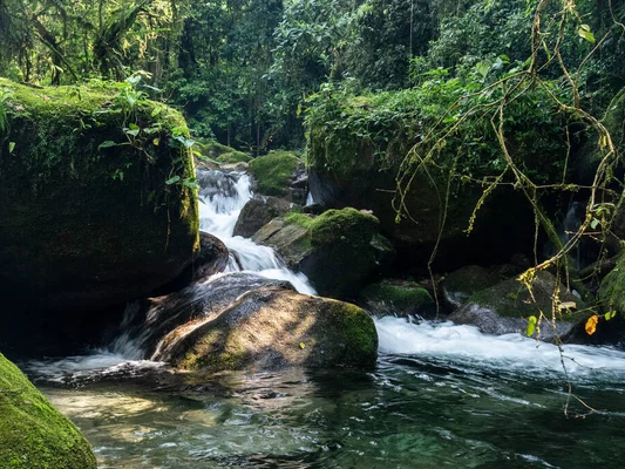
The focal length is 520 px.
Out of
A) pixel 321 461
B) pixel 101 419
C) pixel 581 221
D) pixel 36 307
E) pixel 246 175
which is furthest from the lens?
pixel 246 175

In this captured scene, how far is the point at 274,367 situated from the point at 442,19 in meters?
10.1

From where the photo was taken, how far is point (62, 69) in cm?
846

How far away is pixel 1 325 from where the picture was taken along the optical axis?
23.6 feet

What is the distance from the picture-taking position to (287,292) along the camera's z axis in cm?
675

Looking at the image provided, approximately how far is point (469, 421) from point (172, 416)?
242 cm

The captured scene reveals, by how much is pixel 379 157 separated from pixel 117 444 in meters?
7.67

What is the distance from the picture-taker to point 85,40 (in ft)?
27.1

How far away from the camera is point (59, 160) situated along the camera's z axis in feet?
20.1

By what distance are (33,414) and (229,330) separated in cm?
339

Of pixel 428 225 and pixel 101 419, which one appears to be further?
pixel 428 225

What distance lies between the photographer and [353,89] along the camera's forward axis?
1338 cm

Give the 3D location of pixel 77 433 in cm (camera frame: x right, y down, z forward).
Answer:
(-130, 110, 288)

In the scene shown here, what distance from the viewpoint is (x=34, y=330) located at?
7545 mm

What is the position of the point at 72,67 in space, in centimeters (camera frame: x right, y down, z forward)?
(-387, -269, 840)

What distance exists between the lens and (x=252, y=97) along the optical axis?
2126 centimetres

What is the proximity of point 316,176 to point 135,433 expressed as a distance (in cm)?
831

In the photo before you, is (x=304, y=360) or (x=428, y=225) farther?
(x=428, y=225)

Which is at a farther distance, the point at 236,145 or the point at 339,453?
the point at 236,145

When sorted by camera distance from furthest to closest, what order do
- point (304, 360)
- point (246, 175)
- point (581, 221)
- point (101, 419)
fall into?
1. point (246, 175)
2. point (581, 221)
3. point (304, 360)
4. point (101, 419)

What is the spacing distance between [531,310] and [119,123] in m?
6.49

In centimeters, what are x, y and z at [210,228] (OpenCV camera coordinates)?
(-253, -16, 1293)

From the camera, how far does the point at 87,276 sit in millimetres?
6752
